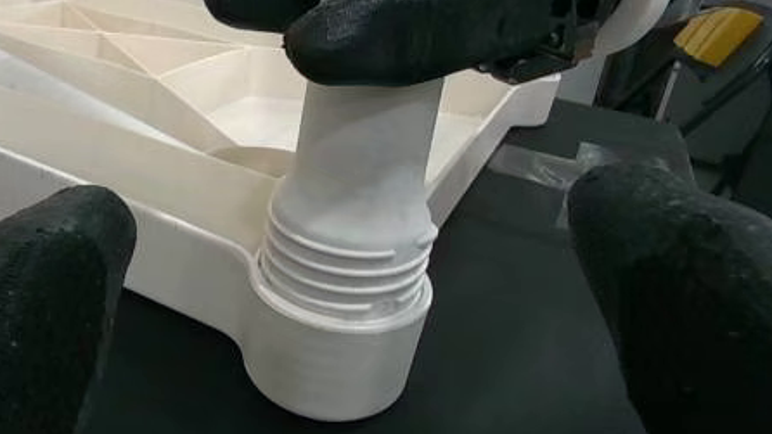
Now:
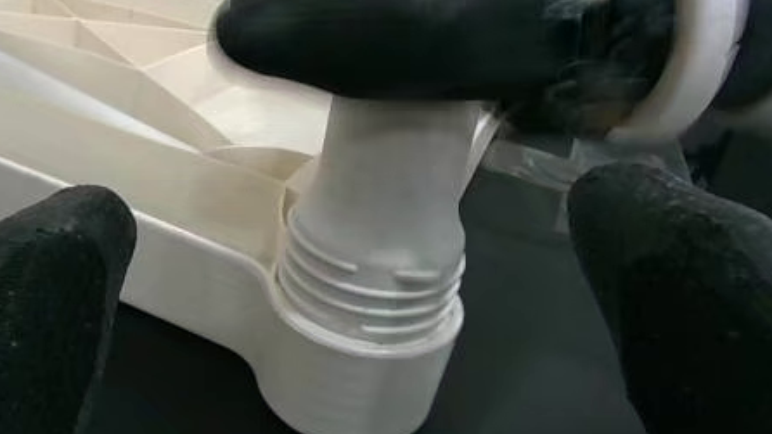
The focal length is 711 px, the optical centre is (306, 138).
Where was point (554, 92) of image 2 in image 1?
moved
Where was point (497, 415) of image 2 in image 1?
[480, 394]
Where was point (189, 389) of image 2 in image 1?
[188, 365]
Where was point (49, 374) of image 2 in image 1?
on the gripper
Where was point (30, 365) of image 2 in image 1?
on the gripper
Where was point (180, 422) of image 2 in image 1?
[178, 394]
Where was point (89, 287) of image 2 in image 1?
on the gripper
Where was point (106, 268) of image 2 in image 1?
on the gripper
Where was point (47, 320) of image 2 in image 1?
on the gripper
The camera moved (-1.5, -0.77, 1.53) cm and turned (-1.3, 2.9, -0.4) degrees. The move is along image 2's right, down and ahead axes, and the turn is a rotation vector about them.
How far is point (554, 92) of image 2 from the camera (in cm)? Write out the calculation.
Match in image 1: it moved, so can't triangulate
Depth ≈ 14.2 cm
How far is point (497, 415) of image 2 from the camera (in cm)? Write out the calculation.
Match in image 1: (480, 394)
Lens distortion: small
Without the rotation = (480, 394) rotated by (1.3, -2.9, 0.4) degrees = (439, 374)
Parallax in x = 439 − 497 = -58 px
Pixels from centre = 439 − 306 = 133 px
Depth = (focal length × move right − pixels from centre × move ahead) / parallax = (711 × (-1.5) − 133 × 1.53) / (-58) = (-1066.5 − 203.49) / (-58) = -1269.99 / (-58) = 21.9 cm
